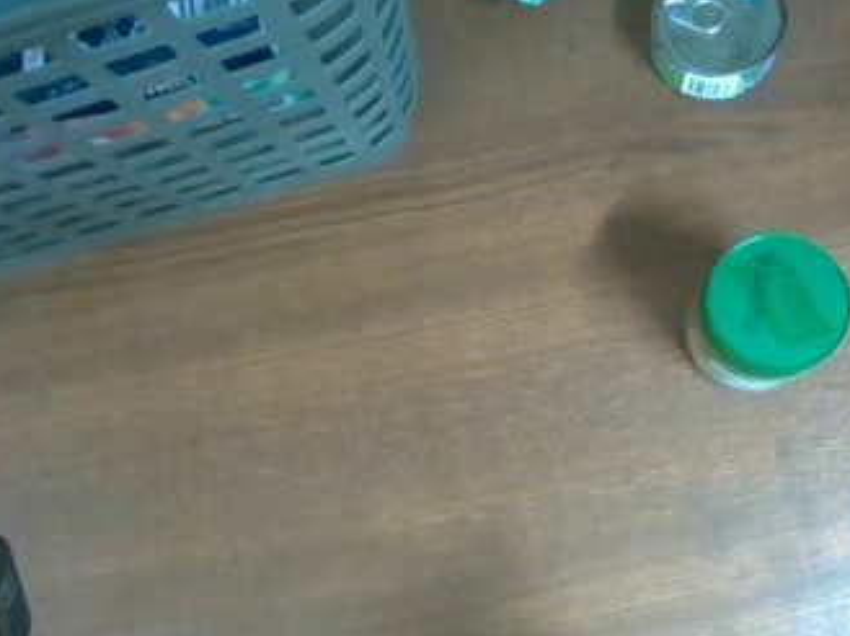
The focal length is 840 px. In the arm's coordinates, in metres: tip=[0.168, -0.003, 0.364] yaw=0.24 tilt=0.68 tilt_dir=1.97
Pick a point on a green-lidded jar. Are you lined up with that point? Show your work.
Green-lidded jar: pixel (771, 311)
Spot straight below the gripper: (546, 505)
Gap right in the image ≈ 0.107 m
Gap up in the image ≈ 0.089 m
Image right, in the arm's axes = (cos(yaw), sin(yaw)) = (cos(0.24), sin(0.24)) = (0.971, 0.238)
Image up, in the arm's axes = (-sin(yaw), cos(yaw)) = (-0.238, 0.971)
Move = gap right × image right + gap up × image up = 0.107 × (0.971, 0.238) + 0.089 × (-0.238, 0.971) = (0.083, 0.112) m
Goal = tip + move = (0.168, -0.003) + (0.083, 0.112) = (0.251, 0.109) m
Length of the move = √(0.083² + 0.112²) = 0.139 m
Lined up (within 0.02 m)? 0.139 ≥ 0.02, so no
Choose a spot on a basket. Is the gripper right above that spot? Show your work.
Basket: pixel (27, 32)
Spot straight below the gripper: (546, 505)
Gap right in the image ≈ -0.142 m
Gap up in the image ≈ 0.139 m
Image right, in the arm's axes = (cos(yaw), sin(yaw)) = (cos(0.24), sin(0.24)) = (0.971, 0.238)
Image up, in the arm's axes = (-sin(yaw), cos(yaw)) = (-0.238, 0.971)
Move = gap right × image right + gap up × image up = -0.142 × (0.971, 0.238) + 0.139 × (-0.238, 0.971) = (-0.171, 0.101) m
Goal = tip + move = (0.168, -0.003) + (-0.171, 0.101) = (-0.003, 0.098) m
Length of the move = √((-0.171)² + 0.101²) = 0.199 m
Lined up (within 0.02 m)? 0.199 ≥ 0.02, so no
